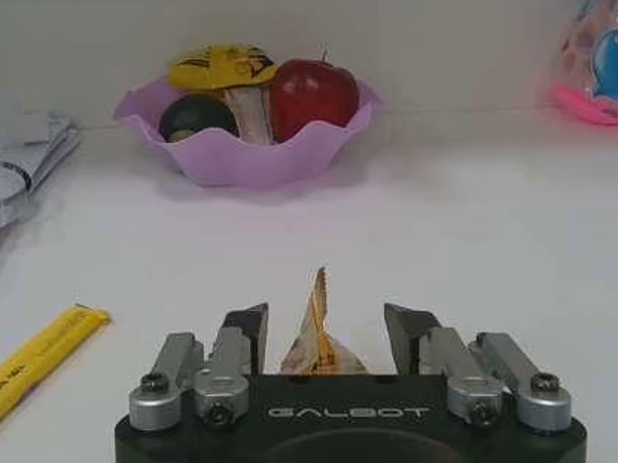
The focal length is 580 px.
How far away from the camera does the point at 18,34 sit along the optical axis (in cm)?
52.3

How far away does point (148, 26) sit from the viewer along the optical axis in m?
0.534

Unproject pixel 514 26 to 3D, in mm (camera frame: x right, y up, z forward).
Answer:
(208, 208, 579)

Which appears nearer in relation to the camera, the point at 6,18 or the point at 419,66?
the point at 6,18

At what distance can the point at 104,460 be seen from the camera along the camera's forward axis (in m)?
0.233

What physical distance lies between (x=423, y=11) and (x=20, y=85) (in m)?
0.398

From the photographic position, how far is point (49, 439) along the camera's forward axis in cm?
23.8

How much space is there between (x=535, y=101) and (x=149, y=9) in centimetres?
40.7

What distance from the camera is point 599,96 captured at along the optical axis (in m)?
0.552

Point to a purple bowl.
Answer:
(249,142)

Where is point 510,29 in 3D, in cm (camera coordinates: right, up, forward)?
(20.3, 20.5, 57.9)

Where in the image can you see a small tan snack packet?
[320, 334]

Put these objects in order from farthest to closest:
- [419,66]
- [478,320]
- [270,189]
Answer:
1. [419,66]
2. [270,189]
3. [478,320]

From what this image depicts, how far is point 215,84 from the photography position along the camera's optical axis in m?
0.479

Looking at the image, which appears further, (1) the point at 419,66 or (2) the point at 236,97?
(1) the point at 419,66

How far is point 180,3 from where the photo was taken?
52.8cm

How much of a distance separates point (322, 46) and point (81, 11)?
0.229 metres

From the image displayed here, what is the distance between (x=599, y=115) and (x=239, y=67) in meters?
0.349

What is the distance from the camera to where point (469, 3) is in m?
0.563
